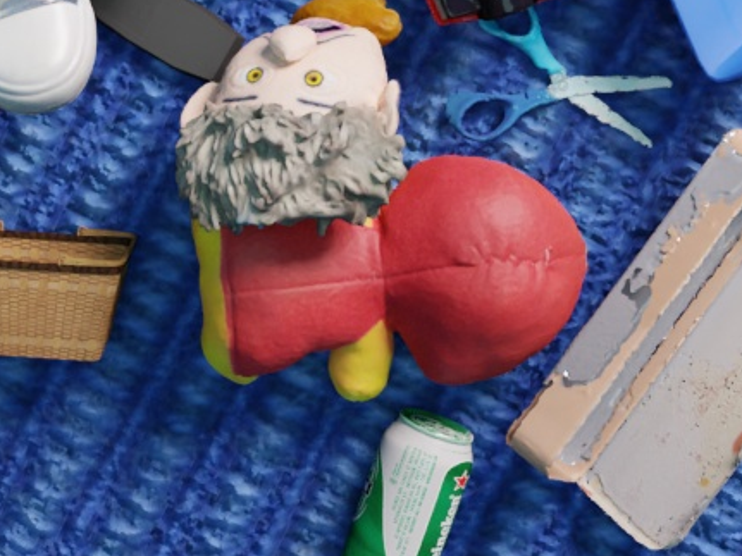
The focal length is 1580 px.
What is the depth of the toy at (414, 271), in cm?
86.0
